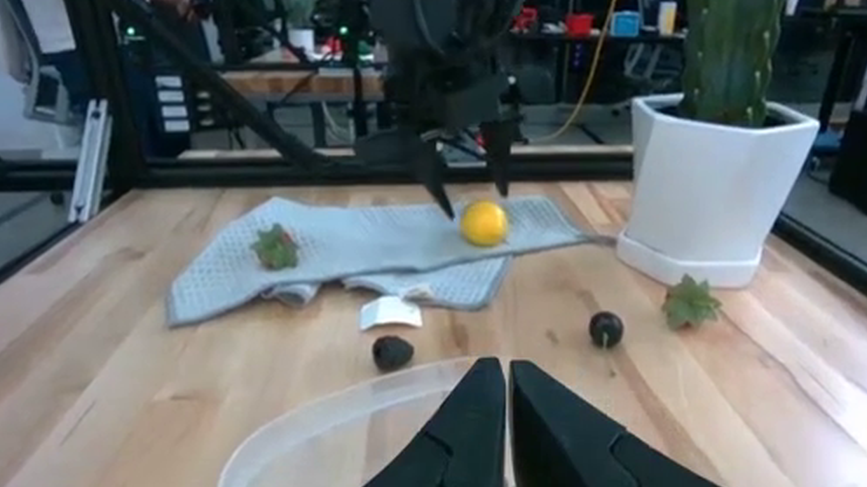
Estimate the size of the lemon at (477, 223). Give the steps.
Real size ≈ 4.3 cm
Edge pixels: (461, 223), (506, 223)
Apparent size = 506 - 461 = 45 px
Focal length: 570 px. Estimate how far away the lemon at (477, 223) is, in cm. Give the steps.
Depth = focal length × real size / apparent size = 570 × 4.3 / 45 = 54.5 cm
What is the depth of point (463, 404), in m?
0.085
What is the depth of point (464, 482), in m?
0.063
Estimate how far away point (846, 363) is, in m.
0.390
